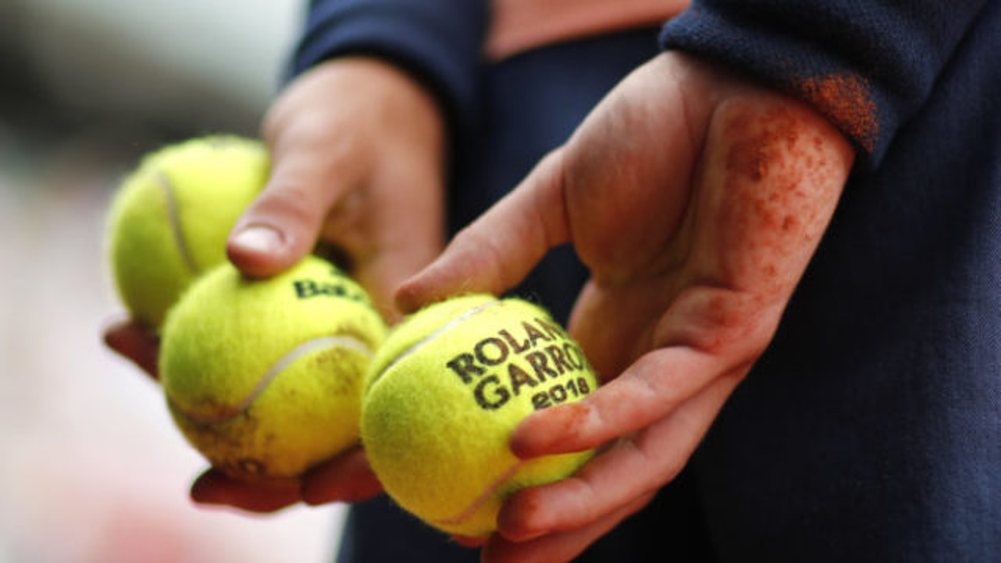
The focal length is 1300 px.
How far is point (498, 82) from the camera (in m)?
0.49
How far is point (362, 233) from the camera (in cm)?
48.4
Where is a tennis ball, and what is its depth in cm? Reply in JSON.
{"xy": [468, 407], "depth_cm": 35.3}
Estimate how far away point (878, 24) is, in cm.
34.1
